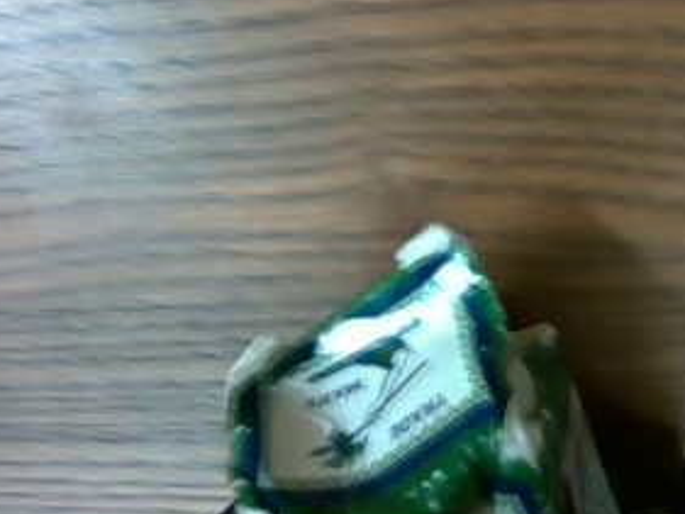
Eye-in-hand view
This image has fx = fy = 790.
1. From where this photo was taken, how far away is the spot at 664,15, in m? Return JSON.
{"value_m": 0.082}
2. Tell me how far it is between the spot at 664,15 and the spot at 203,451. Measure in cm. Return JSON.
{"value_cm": 8.2}
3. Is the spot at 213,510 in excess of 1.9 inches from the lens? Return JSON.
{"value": true}
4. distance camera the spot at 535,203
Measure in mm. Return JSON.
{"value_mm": 92}
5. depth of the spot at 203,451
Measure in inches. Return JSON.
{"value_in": 4.5}
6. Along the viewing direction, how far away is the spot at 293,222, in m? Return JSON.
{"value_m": 0.101}
